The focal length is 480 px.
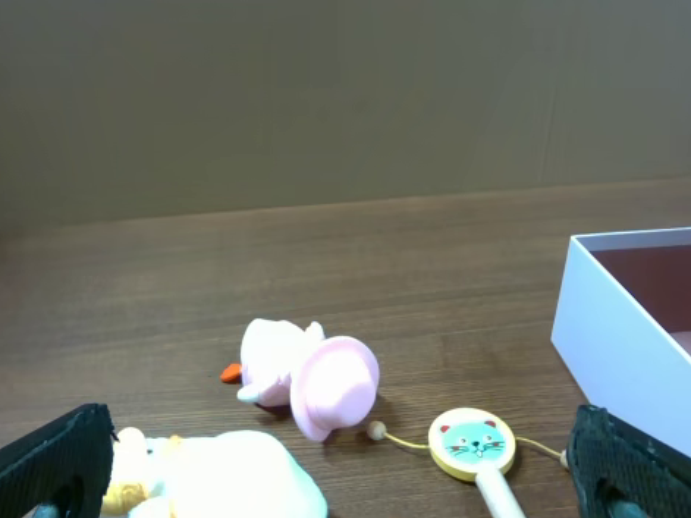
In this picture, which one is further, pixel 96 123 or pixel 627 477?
pixel 96 123

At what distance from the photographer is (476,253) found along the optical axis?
48.9cm

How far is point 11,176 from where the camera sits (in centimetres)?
59.1

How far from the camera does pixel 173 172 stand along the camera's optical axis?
0.597 metres

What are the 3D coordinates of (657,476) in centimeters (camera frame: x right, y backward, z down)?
(4.6, -6.9, 3.2)

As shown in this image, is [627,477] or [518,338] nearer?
[627,477]

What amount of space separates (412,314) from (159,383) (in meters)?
0.209

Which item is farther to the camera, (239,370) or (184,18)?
(184,18)

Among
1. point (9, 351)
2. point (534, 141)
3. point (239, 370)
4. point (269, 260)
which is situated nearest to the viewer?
point (239, 370)

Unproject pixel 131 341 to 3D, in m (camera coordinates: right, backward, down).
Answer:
(-0.182, -0.403, 0.070)

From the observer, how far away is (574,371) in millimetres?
335

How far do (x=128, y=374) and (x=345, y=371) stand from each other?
0.630ft

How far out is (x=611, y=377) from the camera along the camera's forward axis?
296mm

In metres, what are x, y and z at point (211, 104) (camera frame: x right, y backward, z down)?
(-0.157, -0.557, -0.181)

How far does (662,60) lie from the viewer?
1.805ft

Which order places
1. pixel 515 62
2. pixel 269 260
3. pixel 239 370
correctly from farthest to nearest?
pixel 515 62, pixel 269 260, pixel 239 370

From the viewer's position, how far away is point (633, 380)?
27.5cm

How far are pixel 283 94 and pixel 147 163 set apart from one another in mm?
193

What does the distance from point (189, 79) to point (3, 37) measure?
201mm

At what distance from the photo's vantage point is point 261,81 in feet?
1.792

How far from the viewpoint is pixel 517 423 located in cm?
30.2

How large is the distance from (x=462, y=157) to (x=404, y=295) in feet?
0.826

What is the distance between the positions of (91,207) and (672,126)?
2.449 feet
